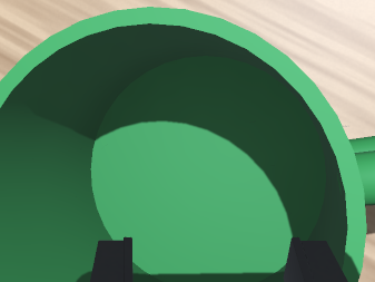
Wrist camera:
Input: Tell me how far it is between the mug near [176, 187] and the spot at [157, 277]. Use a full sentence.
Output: Between the mug near [176, 187] and the spot at [157, 277], the distance is 2.7cm.
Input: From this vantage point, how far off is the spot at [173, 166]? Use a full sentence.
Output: The z-distance from the camera to the spot at [173, 166] is 19.3cm.
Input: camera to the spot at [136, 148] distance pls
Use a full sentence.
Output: The camera is separated from the spot at [136, 148] by 19.4cm.
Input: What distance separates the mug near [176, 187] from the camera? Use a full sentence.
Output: The mug near [176, 187] sits 19.3cm from the camera.
